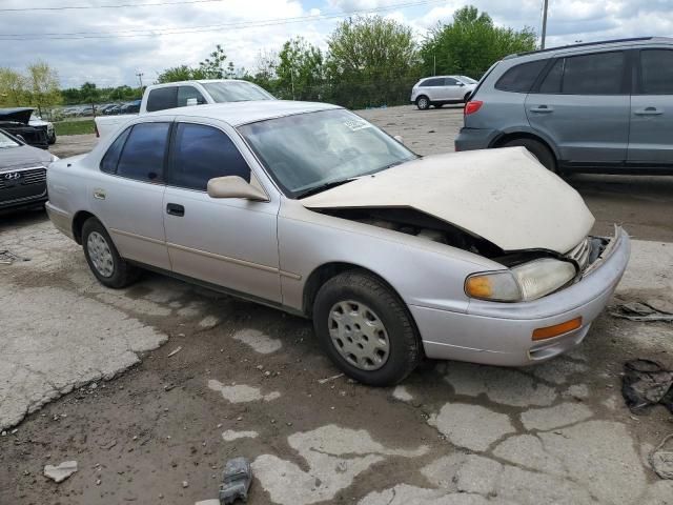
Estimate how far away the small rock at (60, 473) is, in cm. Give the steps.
Edge pixels: (43, 474), (77, 467)
True size ≈ 17.5 cm
Apparent size = √((77 − 43)² + (474 − 467)²) = 35 px
Focal length ≈ 550 px
Depth = focal length × true size ÷ apparent size = 550 × 17.5 ÷ 35 = 275.0 cm
